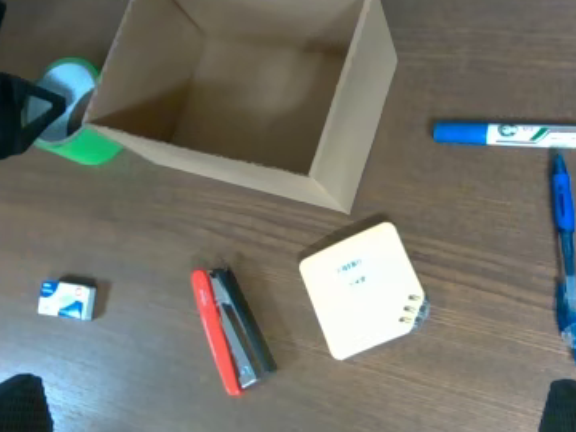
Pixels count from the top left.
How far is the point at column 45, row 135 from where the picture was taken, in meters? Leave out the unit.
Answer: 0.482
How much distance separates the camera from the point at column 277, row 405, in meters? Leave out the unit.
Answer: 0.401
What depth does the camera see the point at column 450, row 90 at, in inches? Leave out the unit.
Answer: 15.8
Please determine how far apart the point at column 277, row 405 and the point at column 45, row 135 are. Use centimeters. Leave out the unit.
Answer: 31.9
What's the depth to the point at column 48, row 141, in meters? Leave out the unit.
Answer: 0.473
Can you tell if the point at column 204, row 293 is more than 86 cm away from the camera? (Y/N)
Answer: N
